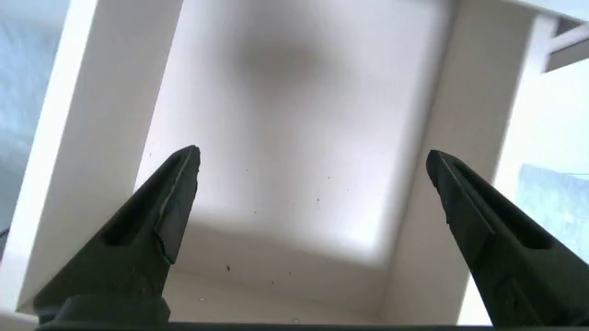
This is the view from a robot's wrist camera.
Measured in 3D, the distance from the spot at pixel (90,121) to the spot at pixel (402,283) is 33.8 cm.
Looking at the spot at pixel (402,283) and the spot at pixel (90,121), the camera sits closer to the spot at pixel (90,121).
In this image, the depth of the spot at pixel (74,38) is roughly 20.8 cm.
The image puts the spot at pixel (293,232) at a depth of 36.0 cm.
From the lens, the spot at pixel (242,144) is about 35.3 cm away.
Between the spot at pixel (242,144) and the spot at pixel (293,232), the distance is 11.9 cm.
The spot at pixel (332,194) appears at a camera distance of 35.8 cm.
